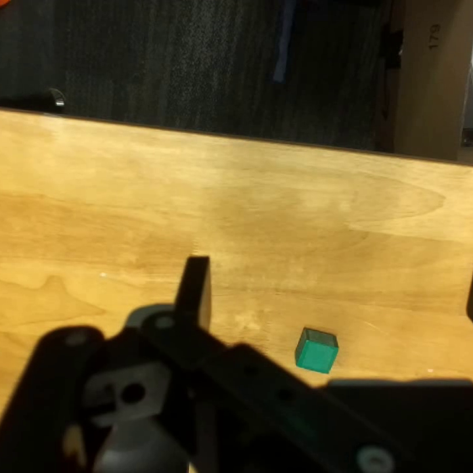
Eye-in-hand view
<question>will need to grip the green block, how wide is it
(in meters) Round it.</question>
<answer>About 0.04 m</answer>
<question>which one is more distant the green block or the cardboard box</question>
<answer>The cardboard box</answer>
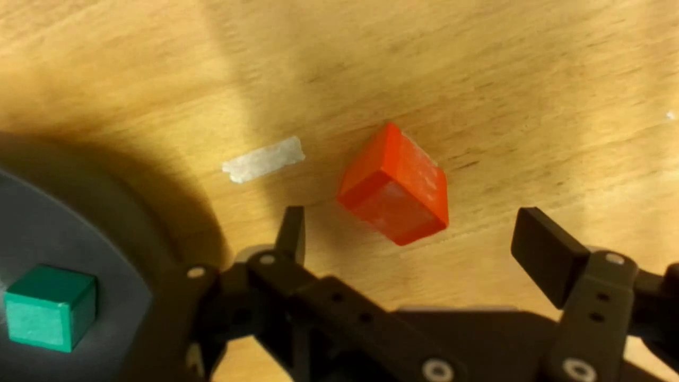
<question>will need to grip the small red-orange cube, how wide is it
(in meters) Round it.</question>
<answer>About 0.05 m</answer>
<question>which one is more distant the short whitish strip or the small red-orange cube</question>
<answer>The short whitish strip</answer>
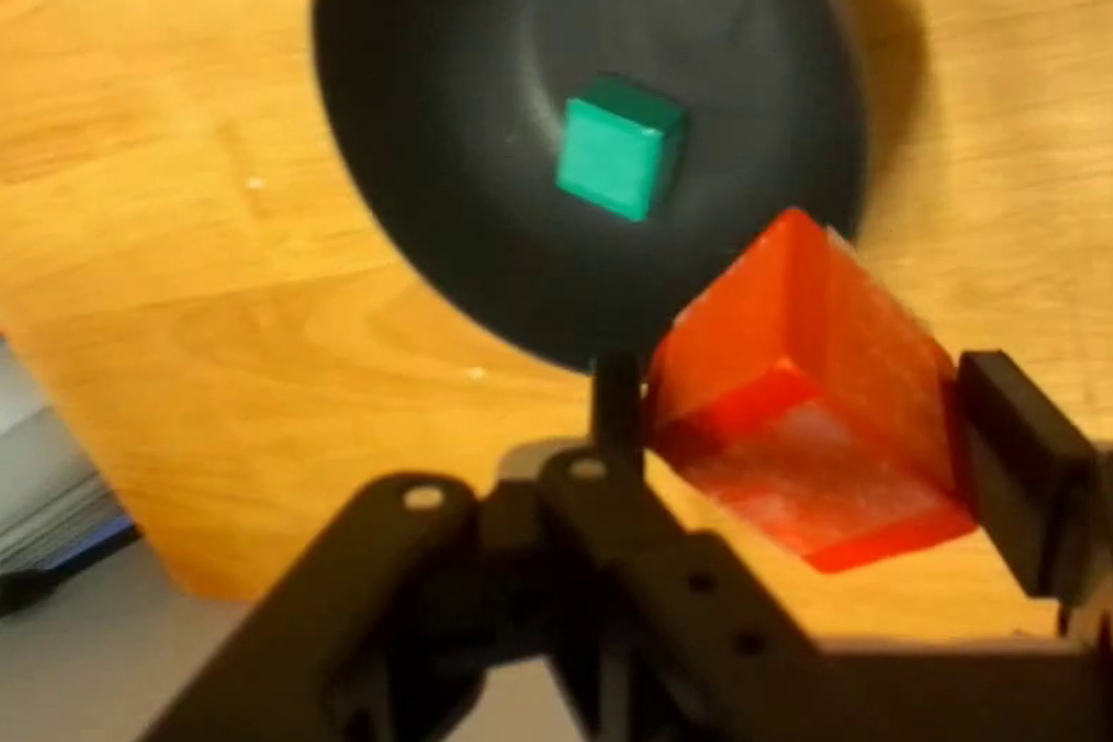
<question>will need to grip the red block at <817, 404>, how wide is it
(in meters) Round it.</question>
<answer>About 0.05 m</answer>
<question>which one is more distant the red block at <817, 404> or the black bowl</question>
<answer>The black bowl</answer>
